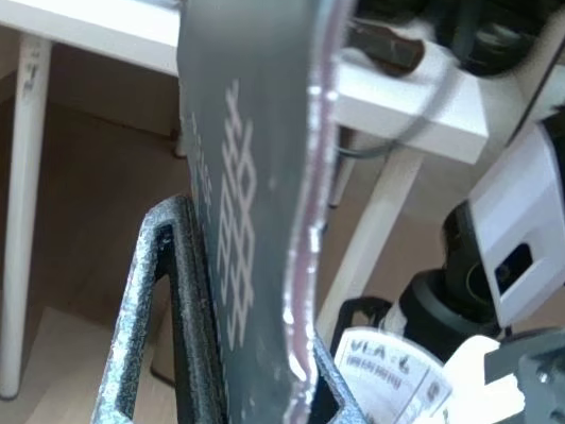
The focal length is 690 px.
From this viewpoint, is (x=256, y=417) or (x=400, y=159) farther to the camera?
(x=400, y=159)

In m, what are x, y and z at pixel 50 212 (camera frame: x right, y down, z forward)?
(-0.566, -0.002, 1.633)

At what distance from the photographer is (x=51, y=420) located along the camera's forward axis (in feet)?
3.708

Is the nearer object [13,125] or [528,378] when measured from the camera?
[528,378]

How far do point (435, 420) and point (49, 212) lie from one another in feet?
4.805

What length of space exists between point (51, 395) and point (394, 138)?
0.776 metres

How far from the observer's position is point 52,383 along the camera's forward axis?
1.197m

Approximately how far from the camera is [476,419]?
0.285 meters

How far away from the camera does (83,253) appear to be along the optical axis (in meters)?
1.537

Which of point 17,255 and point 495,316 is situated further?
point 17,255

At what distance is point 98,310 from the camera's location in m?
1.387

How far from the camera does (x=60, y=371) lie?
48.27 inches

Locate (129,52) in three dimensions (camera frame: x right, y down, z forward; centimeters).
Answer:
(-17.3, -17.9, 77.2)

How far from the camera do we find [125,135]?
206.0cm

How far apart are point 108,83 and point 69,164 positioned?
0.316 meters

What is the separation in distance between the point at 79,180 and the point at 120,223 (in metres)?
0.211

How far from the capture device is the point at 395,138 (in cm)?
76.0
